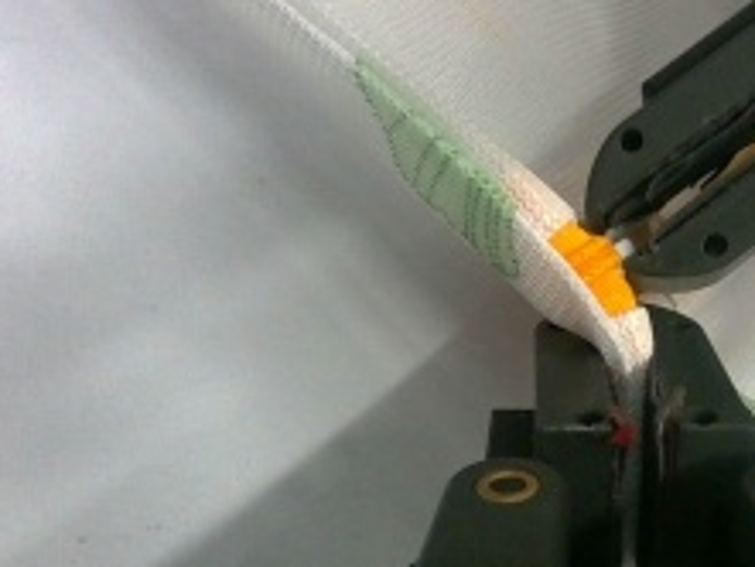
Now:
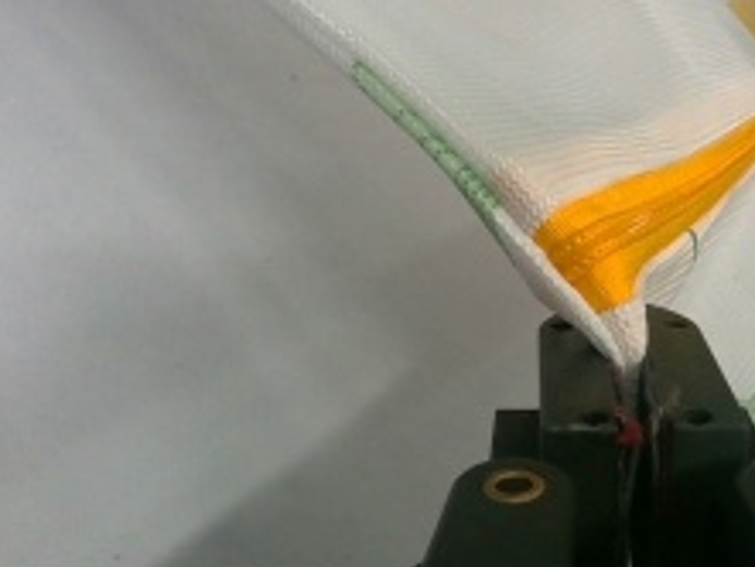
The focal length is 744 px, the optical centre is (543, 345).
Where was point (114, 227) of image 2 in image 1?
[74, 152]
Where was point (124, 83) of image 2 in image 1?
out of view
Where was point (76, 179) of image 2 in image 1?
[27, 93]
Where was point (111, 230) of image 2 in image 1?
[70, 156]
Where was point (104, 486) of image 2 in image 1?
[68, 465]
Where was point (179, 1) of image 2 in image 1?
out of view
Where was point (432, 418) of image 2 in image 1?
[451, 379]
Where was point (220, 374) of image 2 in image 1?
[204, 329]
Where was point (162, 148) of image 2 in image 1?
[131, 56]
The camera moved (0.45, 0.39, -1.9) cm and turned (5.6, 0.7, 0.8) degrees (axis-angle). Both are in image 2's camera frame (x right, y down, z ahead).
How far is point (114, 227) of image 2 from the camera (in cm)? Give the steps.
In image 1: (74, 152)
Lens distortion: small
Corrected for the turn = (74, 152) rotated by (-5.6, -0.7, -0.8) degrees = (69, 233)
Parallax in x = 69 - 114 = -45 px
Pixels from centre = 69 - 543 = -474 px
Depth = (focal length × move right - pixels from centre × move ahead) / parallax = (744 × 0.45 - (-474) × (-1.9)) / (-45) = (334.8 - 900.6) / (-45) = -565.8 / (-45) = 12.6 cm
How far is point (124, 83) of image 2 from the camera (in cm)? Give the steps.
In image 1: out of view, so can't triangulate
Depth ≈ 13.8 cm
